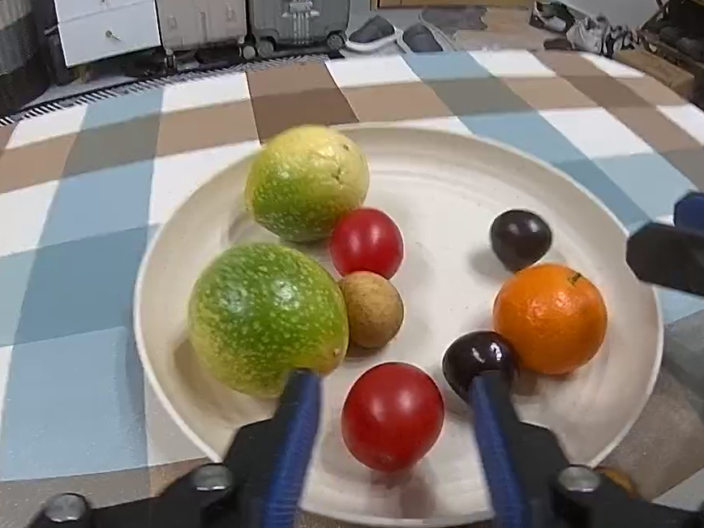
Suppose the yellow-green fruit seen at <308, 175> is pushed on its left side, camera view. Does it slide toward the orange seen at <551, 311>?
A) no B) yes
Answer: B
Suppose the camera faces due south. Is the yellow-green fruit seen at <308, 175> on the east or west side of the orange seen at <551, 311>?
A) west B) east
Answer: B
